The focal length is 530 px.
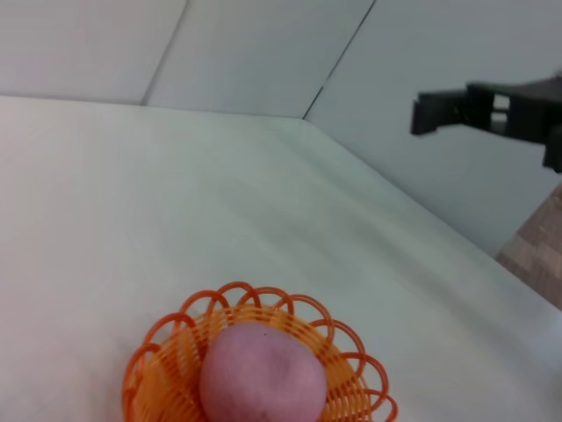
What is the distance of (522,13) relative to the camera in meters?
0.78

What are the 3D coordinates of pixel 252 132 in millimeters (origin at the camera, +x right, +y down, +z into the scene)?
(-32, -113, 746)

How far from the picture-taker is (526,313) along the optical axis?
705 mm

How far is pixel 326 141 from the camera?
0.91 m

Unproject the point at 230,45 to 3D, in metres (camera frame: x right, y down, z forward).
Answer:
(-0.055, -0.206, 0.659)

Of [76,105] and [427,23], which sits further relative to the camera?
[427,23]

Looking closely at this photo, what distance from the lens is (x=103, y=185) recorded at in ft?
1.44

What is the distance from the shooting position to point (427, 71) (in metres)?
0.86

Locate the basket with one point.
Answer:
(351,374)

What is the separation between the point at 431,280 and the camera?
633mm

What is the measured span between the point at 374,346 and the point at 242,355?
209 millimetres

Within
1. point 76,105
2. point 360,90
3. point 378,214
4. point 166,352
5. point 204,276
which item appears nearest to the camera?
point 166,352

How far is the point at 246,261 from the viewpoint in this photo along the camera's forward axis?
17.89 inches

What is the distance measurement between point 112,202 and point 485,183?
0.63m

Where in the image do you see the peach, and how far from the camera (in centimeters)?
[261, 374], 26.2 centimeters

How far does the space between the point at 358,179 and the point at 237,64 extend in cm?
25.8

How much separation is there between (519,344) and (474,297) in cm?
7.5

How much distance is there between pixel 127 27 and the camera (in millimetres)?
522

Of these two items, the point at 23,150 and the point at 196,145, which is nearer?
the point at 23,150
